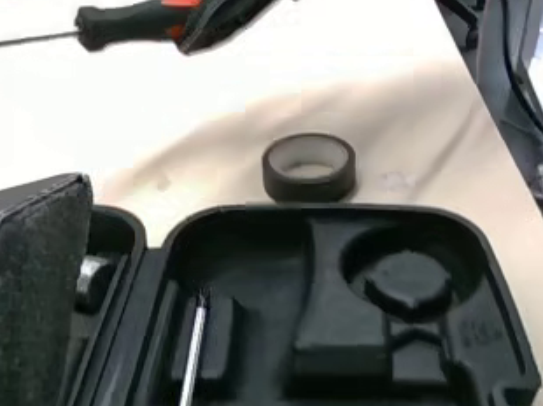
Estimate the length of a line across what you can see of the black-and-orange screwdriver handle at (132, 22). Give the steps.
Real size ≈ 5.4 cm
Edge pixels: (78, 31), (189, 13)
Apparent size = √((189 - 78)² + (31 - 13)²) = 112 px
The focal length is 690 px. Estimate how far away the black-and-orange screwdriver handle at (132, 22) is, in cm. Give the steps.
Distance = focal length × real size / apparent size = 690 × 5.4 / 112 = 33.3 cm
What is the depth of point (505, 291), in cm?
25.2
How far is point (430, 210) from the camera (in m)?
0.291
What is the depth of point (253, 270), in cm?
30.3
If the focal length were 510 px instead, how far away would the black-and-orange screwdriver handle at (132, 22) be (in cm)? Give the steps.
Distance = focal length × real size / apparent size = 510 × 5.4 / 112 = 24.6 cm
